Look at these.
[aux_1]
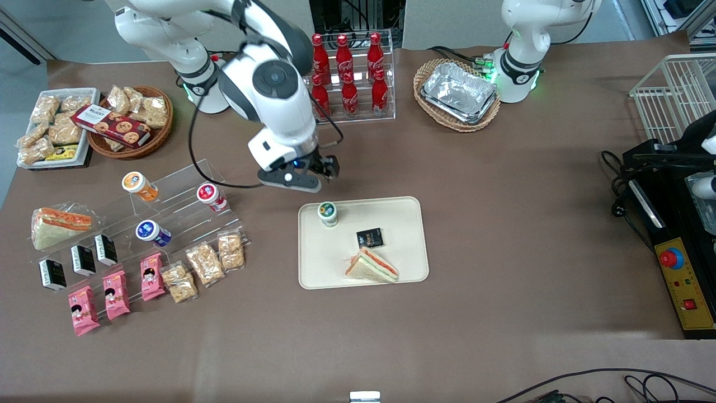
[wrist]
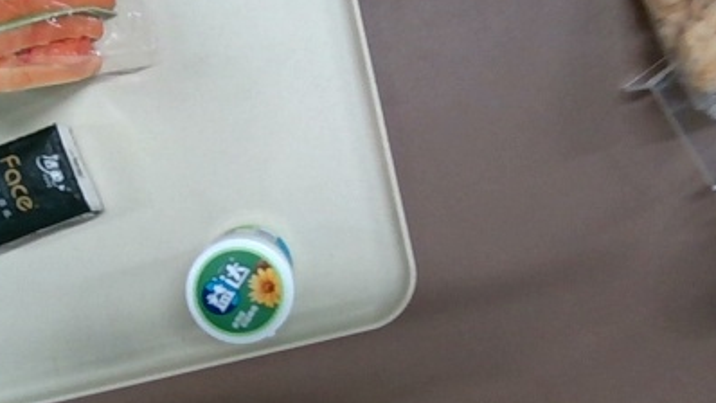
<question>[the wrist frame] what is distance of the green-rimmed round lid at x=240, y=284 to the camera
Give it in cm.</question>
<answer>Around 33.9 centimetres</answer>
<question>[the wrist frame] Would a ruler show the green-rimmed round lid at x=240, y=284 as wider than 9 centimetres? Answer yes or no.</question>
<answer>No</answer>
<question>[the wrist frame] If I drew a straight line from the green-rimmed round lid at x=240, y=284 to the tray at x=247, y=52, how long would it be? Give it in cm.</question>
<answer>Around 15.3 centimetres</answer>
